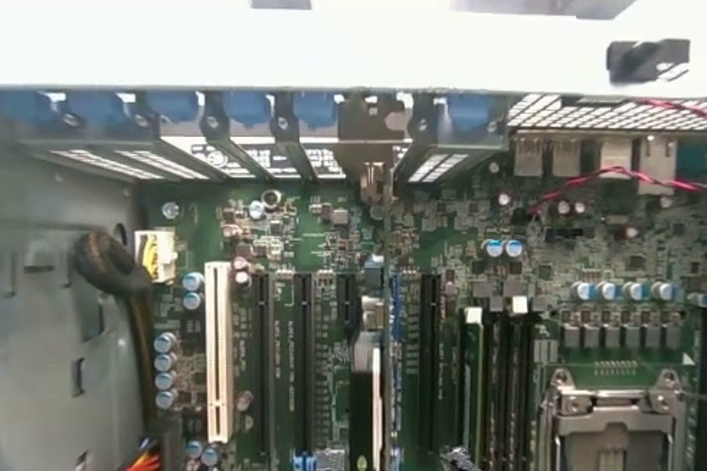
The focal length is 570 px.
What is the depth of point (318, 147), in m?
0.18
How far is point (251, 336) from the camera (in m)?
0.28
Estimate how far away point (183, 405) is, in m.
0.28
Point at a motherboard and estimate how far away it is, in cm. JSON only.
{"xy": [424, 275], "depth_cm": 27.4}
